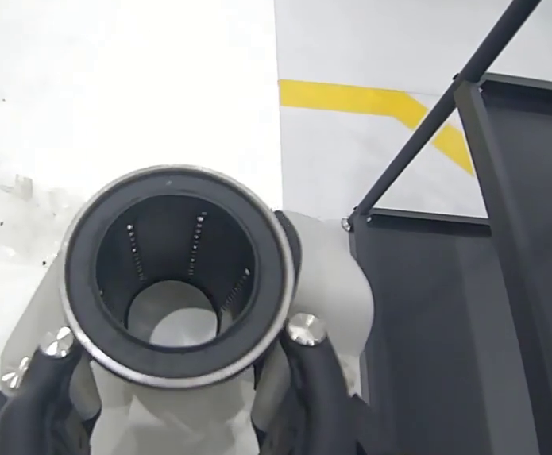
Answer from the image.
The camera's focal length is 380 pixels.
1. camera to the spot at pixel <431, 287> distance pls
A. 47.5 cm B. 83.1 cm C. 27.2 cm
B. 83.1 cm
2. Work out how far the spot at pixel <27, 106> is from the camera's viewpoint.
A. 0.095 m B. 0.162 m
B. 0.162 m
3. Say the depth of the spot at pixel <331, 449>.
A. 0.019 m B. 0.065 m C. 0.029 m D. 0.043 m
B. 0.065 m
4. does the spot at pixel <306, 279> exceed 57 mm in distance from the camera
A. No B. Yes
B. Yes
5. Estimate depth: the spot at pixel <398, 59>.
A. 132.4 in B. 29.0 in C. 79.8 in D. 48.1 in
D. 48.1 in
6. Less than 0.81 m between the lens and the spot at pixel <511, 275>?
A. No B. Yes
B. Yes
